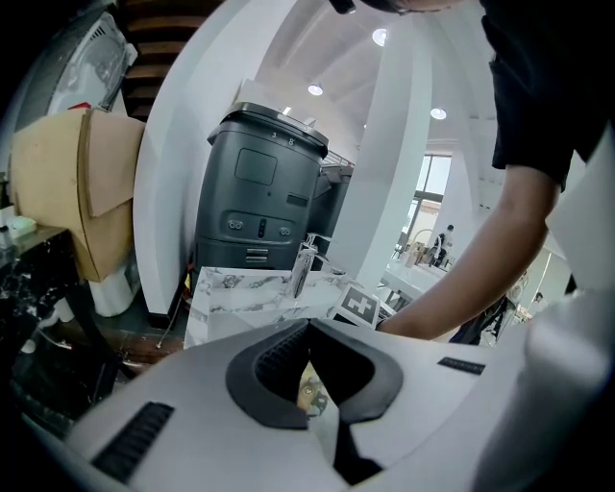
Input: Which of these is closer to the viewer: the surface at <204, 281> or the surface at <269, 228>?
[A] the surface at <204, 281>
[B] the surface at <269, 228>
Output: A
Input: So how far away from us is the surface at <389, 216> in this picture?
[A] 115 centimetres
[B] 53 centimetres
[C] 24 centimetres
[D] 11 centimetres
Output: B
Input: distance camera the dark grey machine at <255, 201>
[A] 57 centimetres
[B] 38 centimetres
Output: A
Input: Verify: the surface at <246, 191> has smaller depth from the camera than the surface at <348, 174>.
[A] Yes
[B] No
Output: A
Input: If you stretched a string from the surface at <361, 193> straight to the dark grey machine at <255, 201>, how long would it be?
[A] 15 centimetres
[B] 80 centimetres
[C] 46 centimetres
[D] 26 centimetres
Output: C
